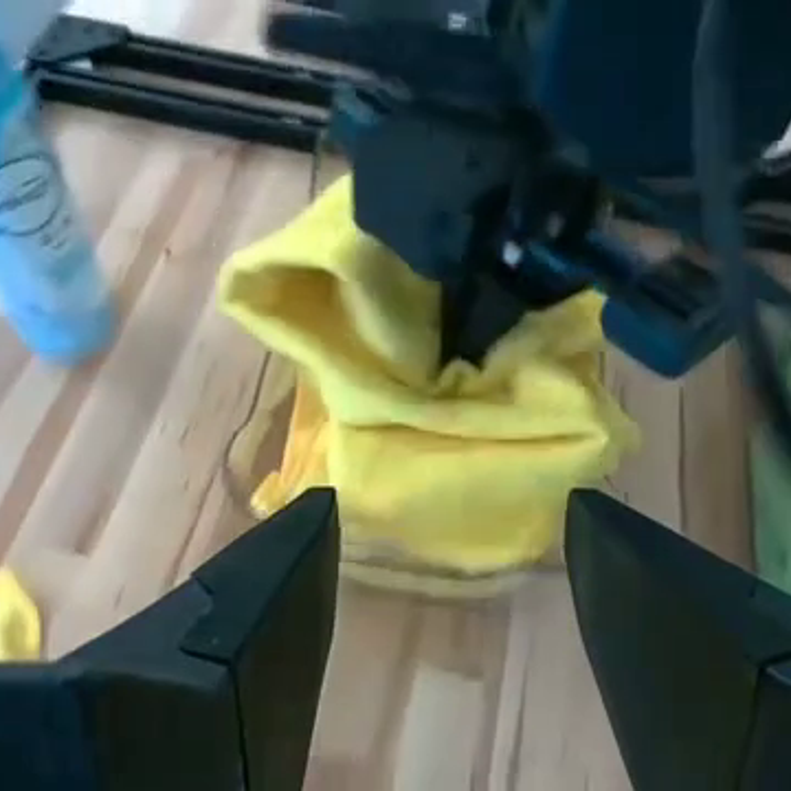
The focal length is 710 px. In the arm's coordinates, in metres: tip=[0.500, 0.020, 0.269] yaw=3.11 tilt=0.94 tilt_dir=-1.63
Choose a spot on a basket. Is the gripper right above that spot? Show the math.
Basket: at (455, 475)
Going straight down, the gripper lands at: (392, 760)
Gap right in the image ≈ 0.021 m
Gap up in the image ≈ 0.094 m
Image right, in the arm's axes = (cos(yaw), sin(yaw)) = (cos(3.11), sin(3.11)) = (-1.000, 0.032)
Image up, in the arm's axes = (-sin(yaw), cos(yaw)) = (-0.032, -1.000)
Move = gap right * image right + gap up * image up = 0.021 * (-1.000, 0.032) + 0.094 * (-0.032, -1.000) = (-0.024, -0.093) m
Target = tip + move = (0.500, 0.020) + (-0.024, -0.093) = (0.476, -0.073) m
Length of the move = sqrt((-0.024)^2 + (-0.093)^2) = 0.096 m
Lined up (within 0.02 m)? 0.096 >= 0.02, so no
